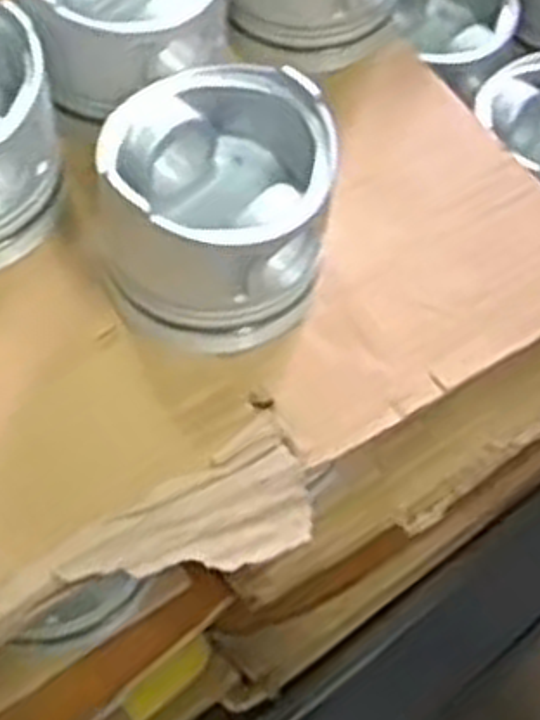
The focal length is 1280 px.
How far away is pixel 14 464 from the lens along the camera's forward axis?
1.856 feet

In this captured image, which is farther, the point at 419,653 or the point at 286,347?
the point at 419,653

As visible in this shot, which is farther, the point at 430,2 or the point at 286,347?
the point at 430,2

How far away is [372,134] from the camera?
2.157ft

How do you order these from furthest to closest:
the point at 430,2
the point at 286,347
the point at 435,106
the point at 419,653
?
the point at 419,653
the point at 430,2
the point at 435,106
the point at 286,347

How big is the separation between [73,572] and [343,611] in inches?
14.34

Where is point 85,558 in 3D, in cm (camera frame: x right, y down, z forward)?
(-7.4, 7.9, 53.9)

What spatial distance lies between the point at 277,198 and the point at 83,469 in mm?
142

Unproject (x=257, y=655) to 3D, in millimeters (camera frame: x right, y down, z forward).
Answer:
(-7, 184, 843)

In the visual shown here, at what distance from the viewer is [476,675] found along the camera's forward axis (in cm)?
145.2

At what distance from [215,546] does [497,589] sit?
923mm

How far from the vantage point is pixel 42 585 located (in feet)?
1.766

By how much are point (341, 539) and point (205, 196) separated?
0.613ft

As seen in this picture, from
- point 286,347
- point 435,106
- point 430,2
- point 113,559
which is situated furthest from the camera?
point 430,2

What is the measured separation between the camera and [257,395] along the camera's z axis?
0.585 meters

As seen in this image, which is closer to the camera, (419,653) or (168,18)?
(168,18)

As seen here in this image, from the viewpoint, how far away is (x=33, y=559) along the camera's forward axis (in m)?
0.544

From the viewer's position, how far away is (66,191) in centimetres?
64.7

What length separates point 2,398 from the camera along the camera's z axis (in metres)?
0.581

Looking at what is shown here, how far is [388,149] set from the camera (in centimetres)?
65.8

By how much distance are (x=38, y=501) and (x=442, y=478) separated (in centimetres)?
22.4

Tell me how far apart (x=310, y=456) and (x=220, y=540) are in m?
0.056

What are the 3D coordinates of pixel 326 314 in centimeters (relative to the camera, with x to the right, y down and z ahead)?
(2.7, -2.2, 61.2)
